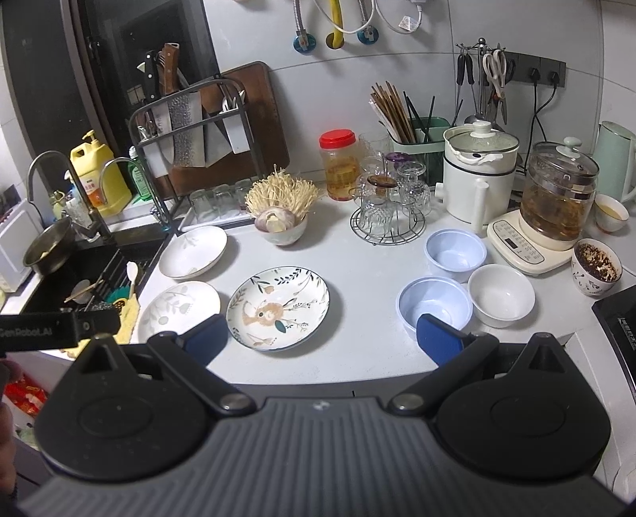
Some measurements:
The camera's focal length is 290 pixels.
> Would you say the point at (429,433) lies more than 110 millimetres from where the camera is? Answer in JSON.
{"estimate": false}
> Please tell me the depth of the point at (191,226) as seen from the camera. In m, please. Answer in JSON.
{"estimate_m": 0.753}
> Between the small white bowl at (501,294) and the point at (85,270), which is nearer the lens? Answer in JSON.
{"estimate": "small white bowl at (501,294)"}
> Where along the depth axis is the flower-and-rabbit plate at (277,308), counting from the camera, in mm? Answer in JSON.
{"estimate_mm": 500}
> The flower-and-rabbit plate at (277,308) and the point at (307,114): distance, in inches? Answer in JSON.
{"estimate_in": 19.6}
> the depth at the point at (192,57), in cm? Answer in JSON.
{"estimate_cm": 63.2}
